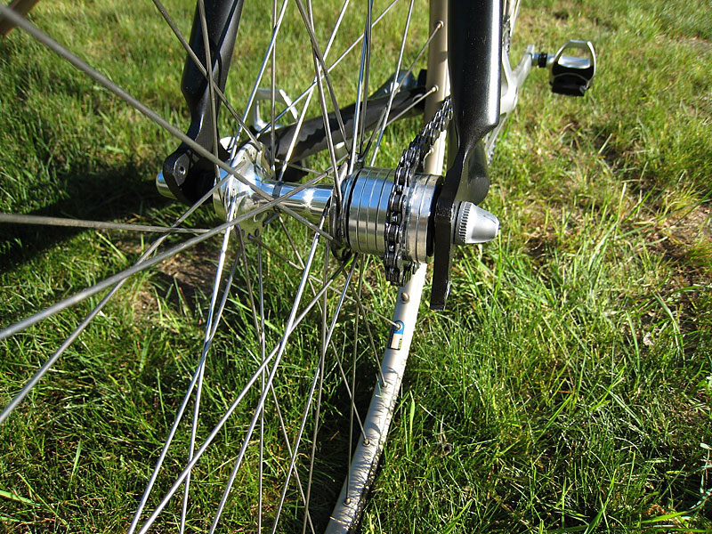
Prompt: Would you mind estimating how wide the bicycle pedal at 570,68 is? Reply in plain English.
Response: Side to side, the width of the bicycle pedal at 570,68 is about 6.0 cm.

Prompt: need distance the silver hub at 354,210 to the bicycle pedal at 570,68
Reply in plain English.
Response: As the crow flies, the silver hub at 354,210 to the bicycle pedal at 570,68 is 42.6 cm.

Prompt: Identify the one closer to the camera: the silver hub or the bicycle pedal at 570,68. Reply in plain English.
Response: Checking the silver hub against the bicycle pedal at 570,68, the one with less depth is the silver hub.

